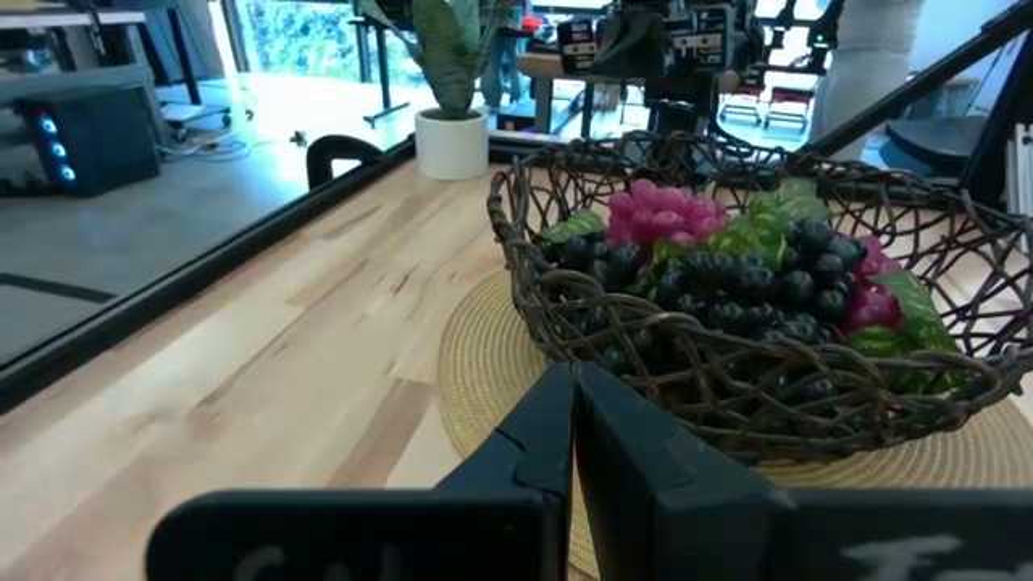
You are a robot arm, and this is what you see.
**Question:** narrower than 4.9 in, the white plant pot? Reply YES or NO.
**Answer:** YES

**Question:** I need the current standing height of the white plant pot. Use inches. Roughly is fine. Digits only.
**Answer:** 3

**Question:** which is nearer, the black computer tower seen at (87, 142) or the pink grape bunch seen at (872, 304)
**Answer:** pink grape bunch

